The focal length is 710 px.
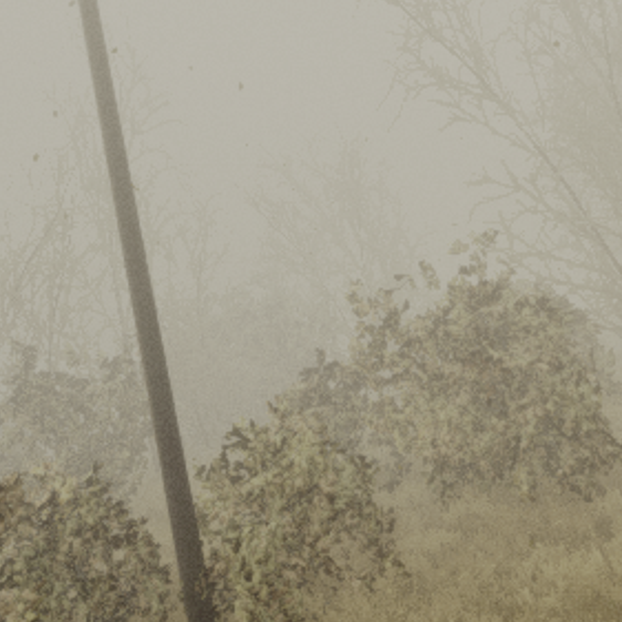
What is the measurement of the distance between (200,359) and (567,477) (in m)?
16.0

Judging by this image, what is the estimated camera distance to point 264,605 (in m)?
7.94

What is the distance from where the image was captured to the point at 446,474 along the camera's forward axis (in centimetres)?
1069

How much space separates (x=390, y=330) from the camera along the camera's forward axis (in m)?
11.0

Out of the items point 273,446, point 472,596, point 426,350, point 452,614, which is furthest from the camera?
point 426,350

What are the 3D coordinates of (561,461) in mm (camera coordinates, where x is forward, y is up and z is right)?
(9868, -1896, 3333)

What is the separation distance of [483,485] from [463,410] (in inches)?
44.4

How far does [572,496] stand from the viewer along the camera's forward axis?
9542 millimetres

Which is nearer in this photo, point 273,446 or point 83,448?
point 273,446

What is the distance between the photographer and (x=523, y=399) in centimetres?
999

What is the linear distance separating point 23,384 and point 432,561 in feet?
31.9

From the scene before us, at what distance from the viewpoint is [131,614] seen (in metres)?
9.37

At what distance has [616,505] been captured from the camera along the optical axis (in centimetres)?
903

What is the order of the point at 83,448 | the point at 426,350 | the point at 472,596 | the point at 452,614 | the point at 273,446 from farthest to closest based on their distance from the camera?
the point at 83,448, the point at 426,350, the point at 273,446, the point at 472,596, the point at 452,614

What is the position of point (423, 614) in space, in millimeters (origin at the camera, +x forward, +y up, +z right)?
(8401, -3153, 1237)

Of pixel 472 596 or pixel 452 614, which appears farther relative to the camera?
pixel 472 596

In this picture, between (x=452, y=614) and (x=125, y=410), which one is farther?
(x=125, y=410)

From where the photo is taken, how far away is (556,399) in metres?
9.75

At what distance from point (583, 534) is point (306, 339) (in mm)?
17481

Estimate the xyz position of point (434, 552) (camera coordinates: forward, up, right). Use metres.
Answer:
(9.56, -2.89, 1.57)

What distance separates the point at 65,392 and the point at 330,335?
11824 mm

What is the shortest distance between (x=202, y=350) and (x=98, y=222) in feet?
17.8

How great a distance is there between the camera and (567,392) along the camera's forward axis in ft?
31.0
